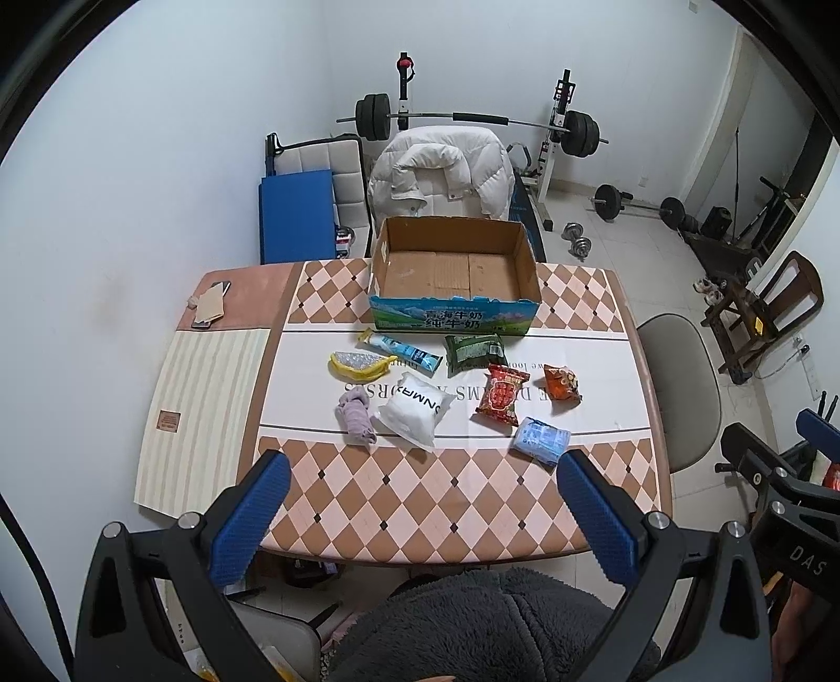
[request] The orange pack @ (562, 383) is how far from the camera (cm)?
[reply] 57.1 cm
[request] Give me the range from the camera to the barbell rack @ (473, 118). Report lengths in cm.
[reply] 149.1 cm
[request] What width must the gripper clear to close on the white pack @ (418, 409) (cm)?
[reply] 9.2 cm
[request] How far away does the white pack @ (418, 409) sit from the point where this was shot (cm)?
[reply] 52.8 cm
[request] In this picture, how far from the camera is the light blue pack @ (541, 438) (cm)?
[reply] 51.9 cm
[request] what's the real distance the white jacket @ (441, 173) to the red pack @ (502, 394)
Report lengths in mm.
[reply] 962 mm
